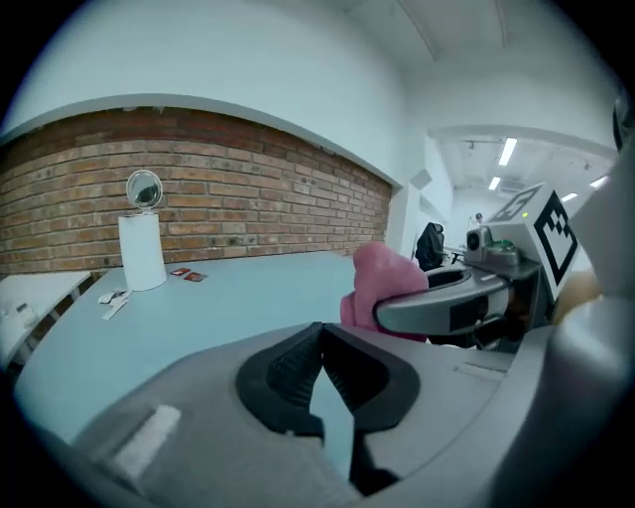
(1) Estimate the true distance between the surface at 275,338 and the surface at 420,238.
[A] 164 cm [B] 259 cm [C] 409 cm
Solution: B
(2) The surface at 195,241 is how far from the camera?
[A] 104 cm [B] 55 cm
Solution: B
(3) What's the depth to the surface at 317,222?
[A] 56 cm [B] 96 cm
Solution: B
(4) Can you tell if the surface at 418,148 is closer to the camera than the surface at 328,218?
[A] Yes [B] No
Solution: B
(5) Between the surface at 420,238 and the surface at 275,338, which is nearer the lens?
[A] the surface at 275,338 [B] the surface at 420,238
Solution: A
